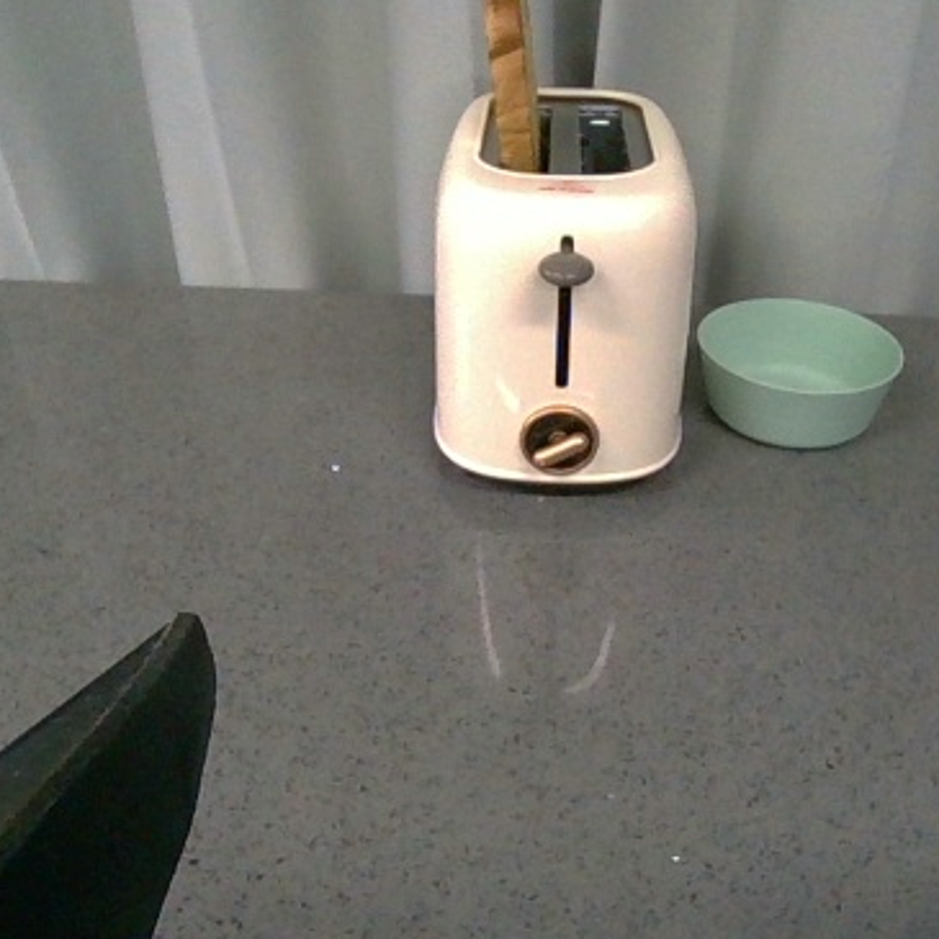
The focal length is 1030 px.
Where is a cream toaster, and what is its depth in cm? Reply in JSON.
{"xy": [564, 261], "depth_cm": 45.6}
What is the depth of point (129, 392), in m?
0.648
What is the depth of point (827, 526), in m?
0.533
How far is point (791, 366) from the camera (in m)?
0.670
